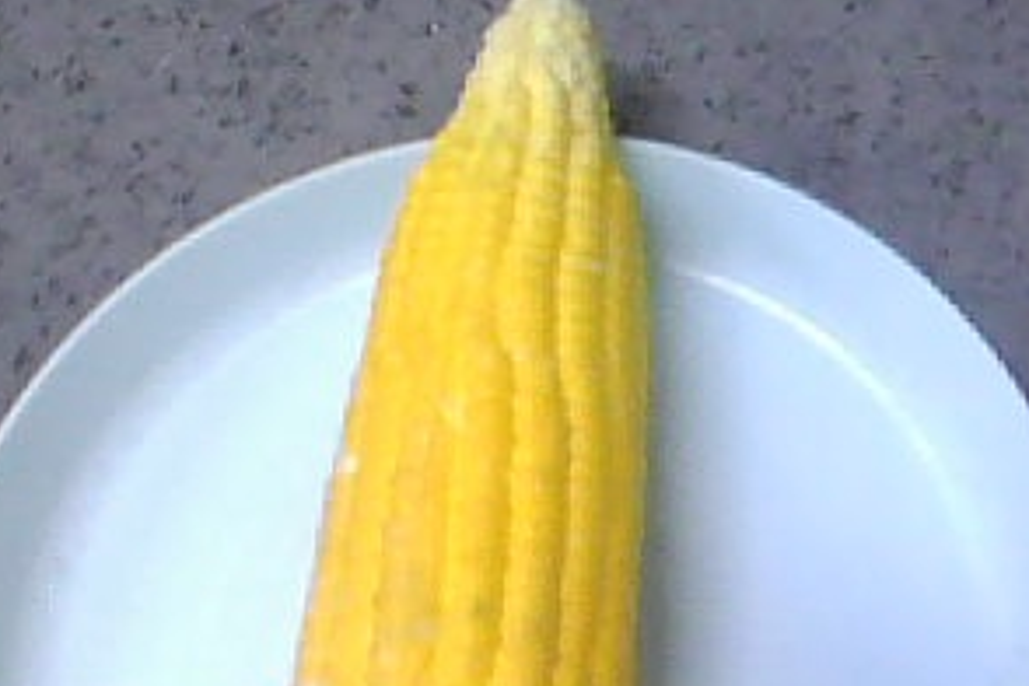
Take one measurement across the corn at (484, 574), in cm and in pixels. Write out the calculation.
True size ≈ 4.6 cm
Edge pixels: (320, 551), (636, 596)
Size in the image = sqrt((636 - 320)^2 + (596 - 551)^2) = 319 px
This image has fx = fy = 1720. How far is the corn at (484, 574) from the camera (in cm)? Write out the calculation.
Distance = focal length * true size / size in the image = 1720 * 4.6 / 319 = 24.8 cm
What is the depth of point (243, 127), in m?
0.324
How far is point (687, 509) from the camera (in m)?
0.293
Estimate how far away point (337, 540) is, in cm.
25.0
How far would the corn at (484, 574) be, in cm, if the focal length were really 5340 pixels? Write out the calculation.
Distance = focal length * true size / size in the image = 5340 * 4.6 / 319 = 77.0 cm
